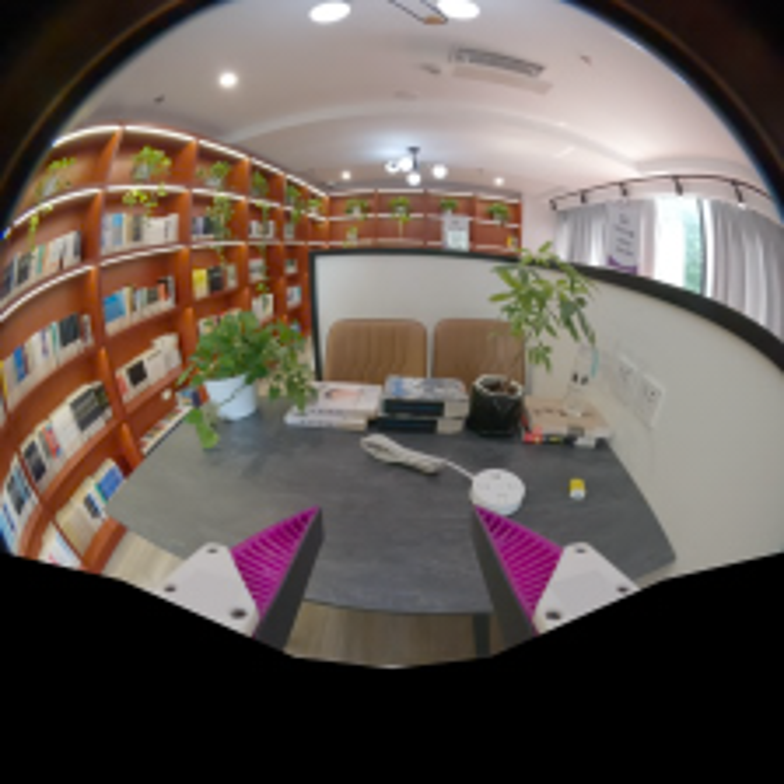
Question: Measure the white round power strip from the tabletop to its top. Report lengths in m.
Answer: 0.033 m

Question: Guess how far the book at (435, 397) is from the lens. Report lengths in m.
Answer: 0.724 m

